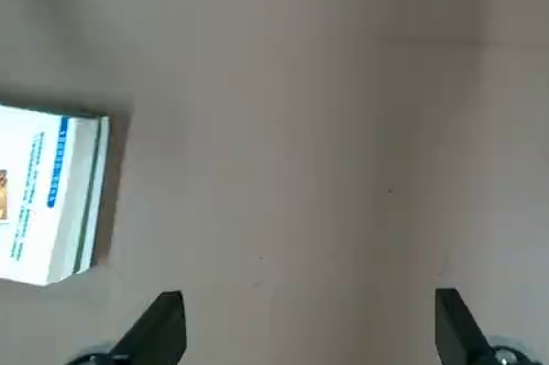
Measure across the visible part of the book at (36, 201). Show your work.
True span ~ 16.9 cm
Endpoints: (27, 282), (47, 112)
Span in the image = sqrt((47 - 27)**2 + (282 - 112)**2) = 171 px
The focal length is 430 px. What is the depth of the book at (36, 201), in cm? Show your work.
Depth = focal length * true span / span in the image = 430 * 16.9 / 171 = 42.5 cm
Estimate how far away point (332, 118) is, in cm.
45.2
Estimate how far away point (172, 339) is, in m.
0.128
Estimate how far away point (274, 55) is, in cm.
45.7
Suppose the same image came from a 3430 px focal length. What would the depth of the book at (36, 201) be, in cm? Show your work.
Depth = focal length * true span / span in the image = 3430 * 16.9 / 171 = 339.0 cm
